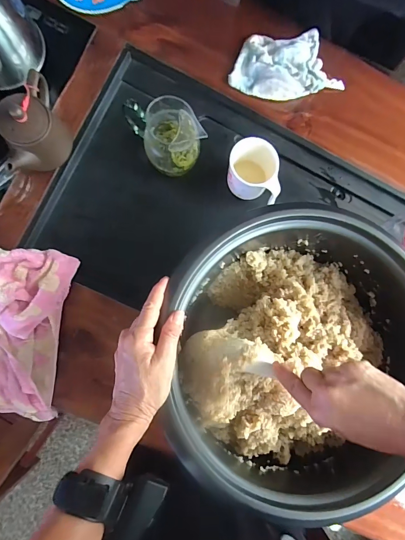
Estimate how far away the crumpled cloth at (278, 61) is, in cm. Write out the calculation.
Opposite edges: (234, 89), (340, 80)
True size ≈ 17.7 cm
Size in pixels = √((340 − 234)² + (89 − 80)²) = 106 px
Focal length ≈ 320 px
Depth = focal length × true size / size in pixels = 320 × 17.7 / 106 = 53.4 cm
